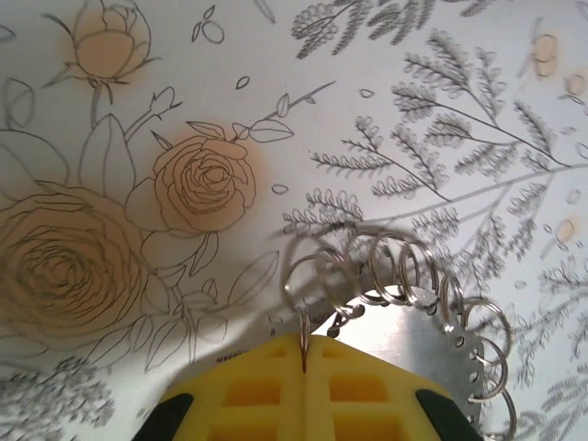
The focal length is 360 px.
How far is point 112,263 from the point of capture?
93mm

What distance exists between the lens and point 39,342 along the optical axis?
0.091m

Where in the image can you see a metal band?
[412, 322]

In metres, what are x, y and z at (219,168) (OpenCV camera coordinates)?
(-0.021, -0.014, 0.096)

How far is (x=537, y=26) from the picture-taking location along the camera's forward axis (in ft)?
0.385

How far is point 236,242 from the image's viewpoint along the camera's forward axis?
10.2 cm

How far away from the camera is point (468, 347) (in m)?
0.136

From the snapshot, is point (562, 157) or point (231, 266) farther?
point (562, 157)

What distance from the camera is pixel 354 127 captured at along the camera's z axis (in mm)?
105

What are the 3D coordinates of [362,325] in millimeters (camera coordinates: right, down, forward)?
(22, 35, 120)

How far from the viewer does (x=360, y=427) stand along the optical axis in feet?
0.196

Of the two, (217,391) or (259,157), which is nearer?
(217,391)

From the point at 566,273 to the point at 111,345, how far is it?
0.170 metres

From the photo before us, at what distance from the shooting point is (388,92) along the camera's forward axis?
0.349ft

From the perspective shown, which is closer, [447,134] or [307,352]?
[307,352]

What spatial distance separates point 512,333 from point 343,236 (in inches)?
3.55

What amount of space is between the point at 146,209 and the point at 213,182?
0.73 inches

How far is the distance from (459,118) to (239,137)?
0.236 feet
